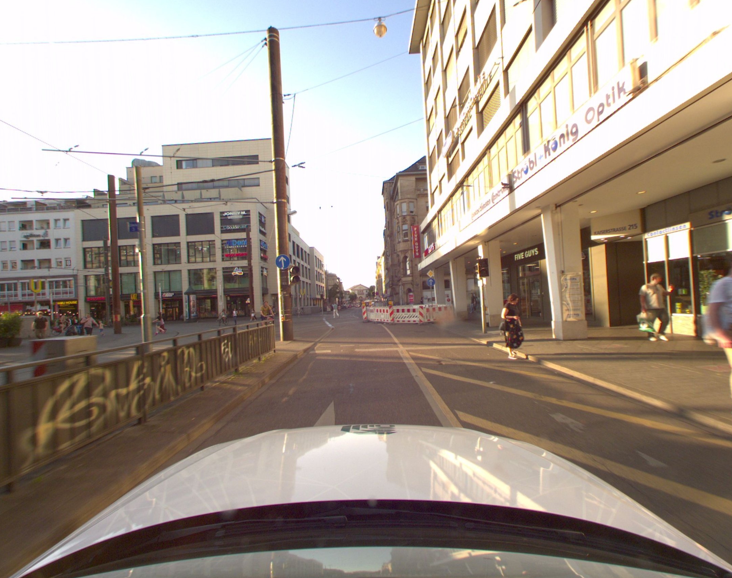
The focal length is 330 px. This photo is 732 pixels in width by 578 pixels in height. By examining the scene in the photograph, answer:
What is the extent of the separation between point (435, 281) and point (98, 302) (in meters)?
58.4

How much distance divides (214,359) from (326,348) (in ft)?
17.8

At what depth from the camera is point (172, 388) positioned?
4.51 m

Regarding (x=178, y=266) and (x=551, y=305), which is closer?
(x=551, y=305)

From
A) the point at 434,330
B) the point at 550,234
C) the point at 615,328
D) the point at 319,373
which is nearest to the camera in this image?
the point at 319,373

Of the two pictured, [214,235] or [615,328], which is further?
[214,235]

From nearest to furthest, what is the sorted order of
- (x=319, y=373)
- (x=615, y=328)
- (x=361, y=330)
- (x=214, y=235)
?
(x=319, y=373) < (x=615, y=328) < (x=361, y=330) < (x=214, y=235)

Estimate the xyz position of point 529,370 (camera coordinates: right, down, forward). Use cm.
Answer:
(340, 168, 685)

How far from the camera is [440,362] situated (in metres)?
8.10

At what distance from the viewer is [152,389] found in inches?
161

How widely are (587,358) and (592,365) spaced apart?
0.71 metres

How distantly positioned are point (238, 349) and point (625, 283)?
14.1 m

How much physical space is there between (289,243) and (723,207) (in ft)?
209

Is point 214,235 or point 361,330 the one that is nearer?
point 361,330

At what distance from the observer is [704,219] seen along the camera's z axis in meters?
9.13

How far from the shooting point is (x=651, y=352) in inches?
291

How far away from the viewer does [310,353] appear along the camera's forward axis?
9.96 m

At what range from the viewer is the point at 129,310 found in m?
50.4

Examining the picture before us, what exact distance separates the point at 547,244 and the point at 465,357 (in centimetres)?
484

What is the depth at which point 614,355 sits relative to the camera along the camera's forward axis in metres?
7.39

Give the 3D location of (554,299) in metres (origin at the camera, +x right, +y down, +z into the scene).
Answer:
(5.84, 0.33, 10.32)

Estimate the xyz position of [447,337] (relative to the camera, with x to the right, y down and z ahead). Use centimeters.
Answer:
(321, 191, 1313)

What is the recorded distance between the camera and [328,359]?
8.88 m
